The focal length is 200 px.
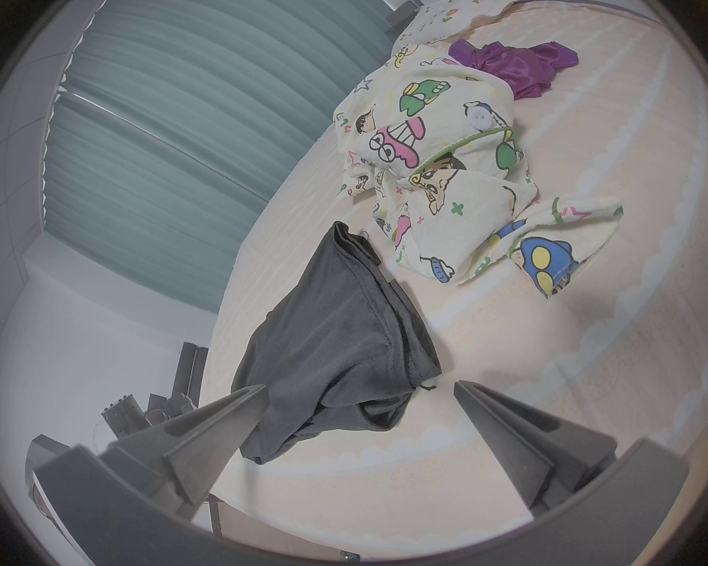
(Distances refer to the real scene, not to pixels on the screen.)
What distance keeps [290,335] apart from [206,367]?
32.89 inches

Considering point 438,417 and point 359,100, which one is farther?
point 359,100

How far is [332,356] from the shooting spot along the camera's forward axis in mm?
180

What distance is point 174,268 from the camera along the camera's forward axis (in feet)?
5.560

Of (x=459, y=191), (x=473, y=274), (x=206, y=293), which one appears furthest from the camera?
(x=206, y=293)

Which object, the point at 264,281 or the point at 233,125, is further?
the point at 233,125

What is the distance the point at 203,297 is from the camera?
2062 millimetres

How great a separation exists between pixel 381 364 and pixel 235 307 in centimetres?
71.5

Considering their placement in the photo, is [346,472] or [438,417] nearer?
[438,417]

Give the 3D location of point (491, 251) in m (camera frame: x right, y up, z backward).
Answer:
(0.093, 0.022, -0.122)

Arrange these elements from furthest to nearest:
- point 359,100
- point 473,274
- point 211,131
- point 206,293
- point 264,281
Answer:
point 206,293, point 211,131, point 264,281, point 359,100, point 473,274

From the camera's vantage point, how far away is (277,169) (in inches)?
54.17

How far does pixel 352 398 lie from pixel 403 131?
0.198 meters

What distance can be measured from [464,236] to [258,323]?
441 millimetres

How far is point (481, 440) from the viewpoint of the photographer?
3.46 inches

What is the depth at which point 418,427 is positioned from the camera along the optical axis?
0.388 ft

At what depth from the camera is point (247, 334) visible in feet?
1.531

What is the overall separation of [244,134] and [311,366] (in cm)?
162.7

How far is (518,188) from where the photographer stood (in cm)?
10.1

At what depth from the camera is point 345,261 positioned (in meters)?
0.224

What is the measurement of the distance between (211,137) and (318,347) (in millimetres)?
1694

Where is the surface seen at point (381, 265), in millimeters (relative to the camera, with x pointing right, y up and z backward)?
(29, 18, -213)

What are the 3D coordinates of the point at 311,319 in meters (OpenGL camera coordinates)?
(-0.051, -0.044, -0.240)
